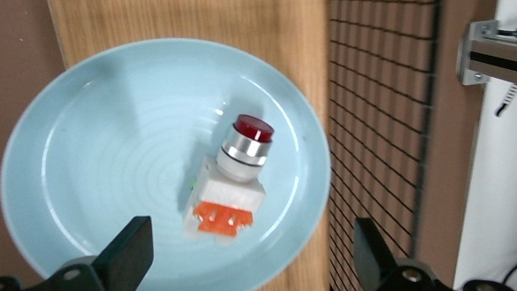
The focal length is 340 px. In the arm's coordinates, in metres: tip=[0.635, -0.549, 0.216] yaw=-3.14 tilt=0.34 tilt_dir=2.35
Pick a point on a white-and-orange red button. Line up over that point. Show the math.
White-and-orange red button: pixel (230, 187)
Going straight down, the gripper lands at: (240, 191)
Gap right in the picture ≈ -0.006 m
Gap up in the picture ≈ 0.003 m
Picture right, in the arm's axes = (cos(yaw), sin(yaw)) = (cos(-3.14), sin(-3.14)) = (-1.000, -0.002)
Picture up, in the arm's axes = (-sin(yaw), cos(yaw)) = (0.002, -1.000)
Move = gap right · picture right + gap up · picture up = -0.006 · (-1.000, -0.002) + 0.003 · (0.002, -1.000) = (0.006, -0.003) m
Target = tip + move = (0.635, -0.549) + (0.006, -0.003) = (0.641, -0.552) m
Distance to move = √(0.006² + (-0.003)²) = 0.007 m
Lined up to begin with (within 0.02 m)? 0.007 < 0.02, so yes
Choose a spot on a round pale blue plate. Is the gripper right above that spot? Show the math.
Round pale blue plate: pixel (96, 121)
Going straight down, the gripper lands at: (240, 191)
Gap right in the picture ≈ -0.077 m
Gap up in the picture ≈ 0.043 m
Picture right, in the arm's axes = (cos(yaw), sin(yaw)) = (cos(-3.14), sin(-3.14)) = (-1.000, -0.002)
Picture up, in the arm's axes = (-sin(yaw), cos(yaw)) = (0.002, -1.000)
Move = gap right · picture right + gap up · picture up = -0.077 · (-1.000, -0.002) + 0.043 · (0.002, -1.000) = (0.077, -0.043) m
Target = tip + move = (0.635, -0.549) + (0.077, -0.043) = (0.712, -0.592) m
Distance to move = √(0.077² + (-0.043)²) = 0.088 m
Lined up (within 0.02 m)? 0.088 ≥ 0.02, so no
